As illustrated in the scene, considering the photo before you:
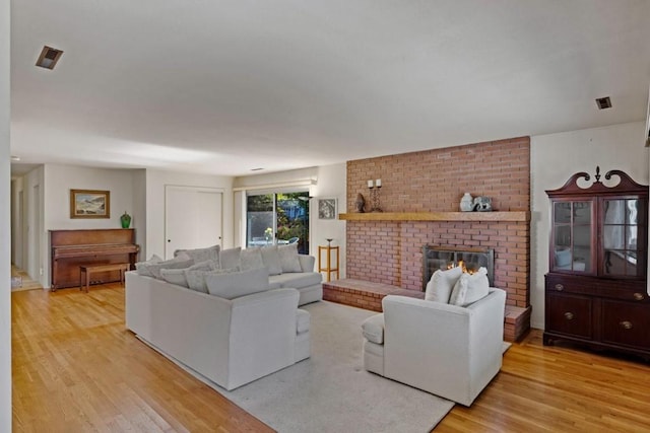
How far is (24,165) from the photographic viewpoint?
22.4ft

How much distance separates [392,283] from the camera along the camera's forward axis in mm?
5641

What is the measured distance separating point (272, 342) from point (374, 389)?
0.91 m

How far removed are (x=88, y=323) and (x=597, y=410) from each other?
5.18 meters

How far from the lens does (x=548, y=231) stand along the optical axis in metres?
4.12

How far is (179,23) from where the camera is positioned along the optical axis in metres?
1.84

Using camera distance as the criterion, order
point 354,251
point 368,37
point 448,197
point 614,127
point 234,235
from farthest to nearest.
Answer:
point 234,235 → point 354,251 → point 448,197 → point 614,127 → point 368,37

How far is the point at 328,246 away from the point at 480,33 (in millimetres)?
4791

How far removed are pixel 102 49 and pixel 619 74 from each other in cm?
334

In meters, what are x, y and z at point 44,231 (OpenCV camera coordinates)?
(-5.19, 0.28, 6.67)

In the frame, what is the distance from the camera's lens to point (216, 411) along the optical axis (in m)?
2.50

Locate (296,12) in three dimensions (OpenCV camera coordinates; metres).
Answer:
(-0.14, -0.98, 1.74)

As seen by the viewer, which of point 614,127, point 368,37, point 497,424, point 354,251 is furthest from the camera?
point 354,251

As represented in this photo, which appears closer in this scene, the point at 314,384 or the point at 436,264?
the point at 314,384

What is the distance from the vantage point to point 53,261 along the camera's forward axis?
256 inches

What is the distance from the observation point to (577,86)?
2707 mm

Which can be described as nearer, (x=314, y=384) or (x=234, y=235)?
(x=314, y=384)

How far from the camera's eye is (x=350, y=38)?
1984 millimetres

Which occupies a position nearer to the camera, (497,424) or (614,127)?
(497,424)

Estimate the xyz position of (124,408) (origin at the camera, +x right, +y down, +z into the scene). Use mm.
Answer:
(-1414, 1353, 2545)

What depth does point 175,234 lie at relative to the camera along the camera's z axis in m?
7.82

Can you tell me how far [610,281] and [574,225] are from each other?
62 centimetres

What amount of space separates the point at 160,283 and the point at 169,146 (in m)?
2.17
